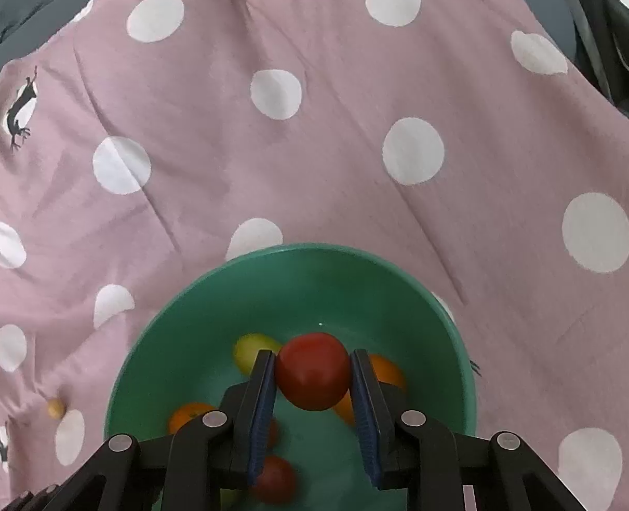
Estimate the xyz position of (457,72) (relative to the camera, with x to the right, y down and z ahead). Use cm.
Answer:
(14.1, -18.5, 25.9)

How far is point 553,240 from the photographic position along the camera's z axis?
21.3 cm

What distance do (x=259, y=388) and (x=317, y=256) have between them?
116 mm

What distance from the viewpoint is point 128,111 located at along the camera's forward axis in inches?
10.79

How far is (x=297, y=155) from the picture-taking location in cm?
35.3

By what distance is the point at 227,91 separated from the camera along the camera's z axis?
31.6 centimetres

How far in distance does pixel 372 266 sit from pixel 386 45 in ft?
0.862

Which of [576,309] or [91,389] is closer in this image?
[576,309]

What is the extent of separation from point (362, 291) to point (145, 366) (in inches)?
6.05

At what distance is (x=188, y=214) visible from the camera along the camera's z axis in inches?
13.72

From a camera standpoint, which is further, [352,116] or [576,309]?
[352,116]

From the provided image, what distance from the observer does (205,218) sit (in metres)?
0.357

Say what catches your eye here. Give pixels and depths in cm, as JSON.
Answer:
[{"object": "bowl", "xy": [315, 258], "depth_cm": 20.0}]

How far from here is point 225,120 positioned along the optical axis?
0.330 meters

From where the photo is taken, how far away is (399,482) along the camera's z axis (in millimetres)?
62

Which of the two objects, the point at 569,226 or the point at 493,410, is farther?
the point at 569,226

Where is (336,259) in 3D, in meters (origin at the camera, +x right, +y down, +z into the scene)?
(0.013, 0.002, 0.192)

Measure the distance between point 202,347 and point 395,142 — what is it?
258 mm
